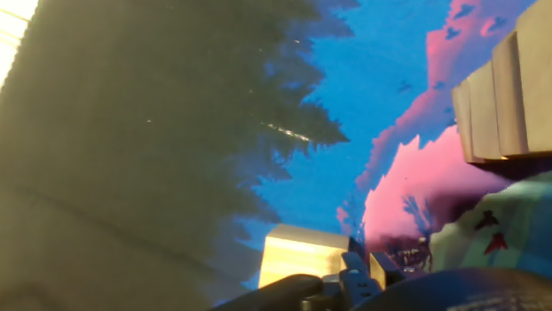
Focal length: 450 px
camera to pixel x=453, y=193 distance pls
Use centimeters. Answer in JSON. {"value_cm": 36.3}
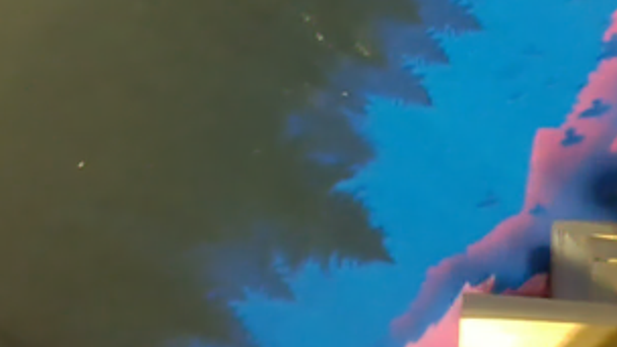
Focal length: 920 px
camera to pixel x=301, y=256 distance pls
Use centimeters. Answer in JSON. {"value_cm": 50.8}
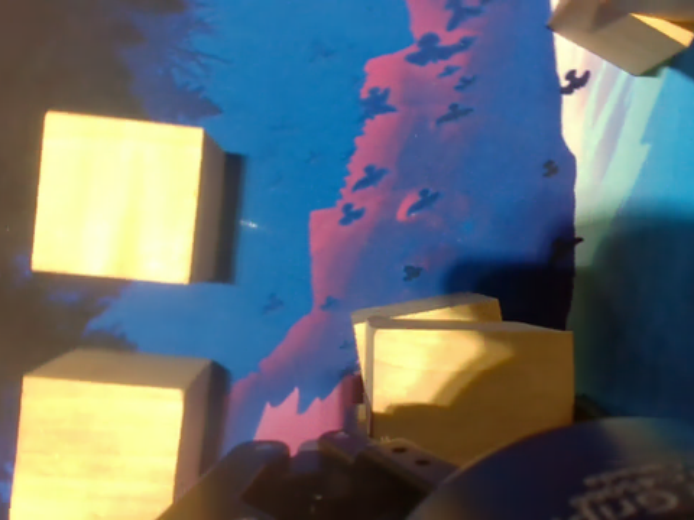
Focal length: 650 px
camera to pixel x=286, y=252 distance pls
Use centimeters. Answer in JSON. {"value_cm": 30.8}
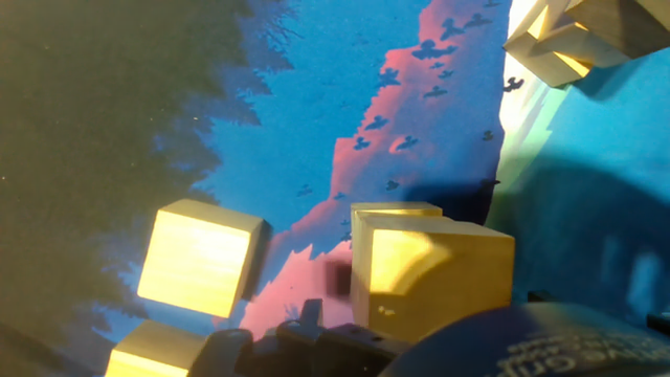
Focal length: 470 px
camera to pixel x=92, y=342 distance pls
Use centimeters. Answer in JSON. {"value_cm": 36.3}
